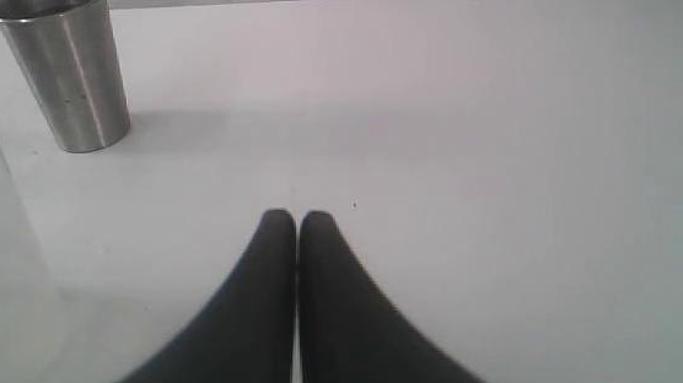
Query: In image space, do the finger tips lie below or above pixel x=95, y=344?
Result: above
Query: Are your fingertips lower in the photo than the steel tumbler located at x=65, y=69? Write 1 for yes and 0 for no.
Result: 1
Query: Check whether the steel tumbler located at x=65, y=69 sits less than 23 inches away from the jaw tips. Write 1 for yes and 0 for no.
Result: 1
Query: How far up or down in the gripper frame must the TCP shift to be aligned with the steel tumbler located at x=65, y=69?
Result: down 1.5 inches
